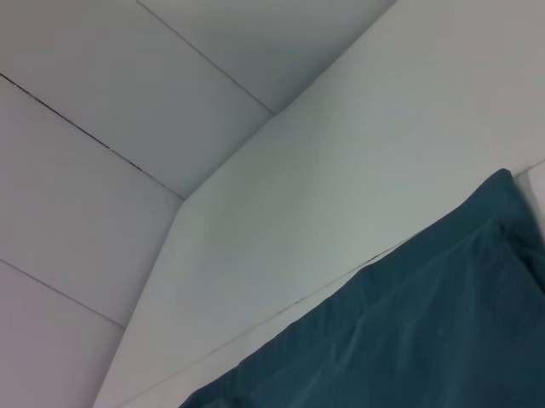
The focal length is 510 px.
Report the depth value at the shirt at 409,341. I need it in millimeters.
Looking through the camera, the shirt at 409,341 is about 392 millimeters away.
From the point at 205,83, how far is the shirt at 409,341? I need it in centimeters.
The distance of the point at 205,83 from the shirt at 409,341 is about 82.9 centimeters.
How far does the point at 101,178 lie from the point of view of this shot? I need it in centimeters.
In camera coordinates, the point at 101,178 has a depth of 122.4 centimeters.
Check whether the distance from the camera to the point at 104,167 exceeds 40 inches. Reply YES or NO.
YES.
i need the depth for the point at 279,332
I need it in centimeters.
From where the picture was taken, the point at 279,332 is about 56.0 centimeters away.
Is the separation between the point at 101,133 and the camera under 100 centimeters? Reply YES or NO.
NO.
